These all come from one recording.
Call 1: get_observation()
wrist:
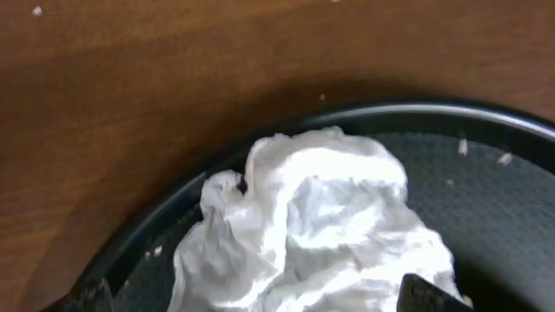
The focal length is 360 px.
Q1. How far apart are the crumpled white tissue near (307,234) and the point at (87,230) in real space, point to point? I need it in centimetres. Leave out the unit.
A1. 11.3

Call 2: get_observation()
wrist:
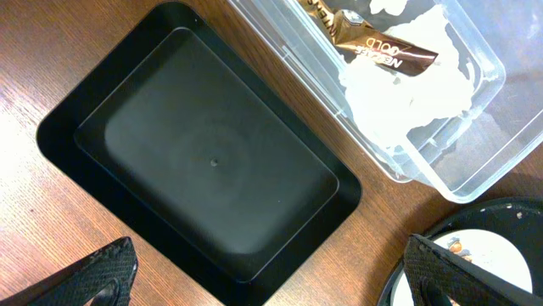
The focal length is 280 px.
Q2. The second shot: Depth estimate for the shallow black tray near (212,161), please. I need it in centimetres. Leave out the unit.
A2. 29.9

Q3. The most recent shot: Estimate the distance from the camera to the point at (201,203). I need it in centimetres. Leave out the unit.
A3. 30.3

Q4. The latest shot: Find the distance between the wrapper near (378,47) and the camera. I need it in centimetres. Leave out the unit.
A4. 27.2

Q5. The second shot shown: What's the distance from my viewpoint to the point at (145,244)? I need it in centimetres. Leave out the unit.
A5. 30.0

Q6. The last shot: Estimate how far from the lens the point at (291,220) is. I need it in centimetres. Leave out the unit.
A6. 31.8

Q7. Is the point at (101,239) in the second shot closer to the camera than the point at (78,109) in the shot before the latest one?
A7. no

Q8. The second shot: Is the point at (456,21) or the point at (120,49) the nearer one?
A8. point at (120,49)

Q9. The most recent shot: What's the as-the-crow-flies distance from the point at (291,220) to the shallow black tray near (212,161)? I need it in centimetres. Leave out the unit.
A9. 11.2

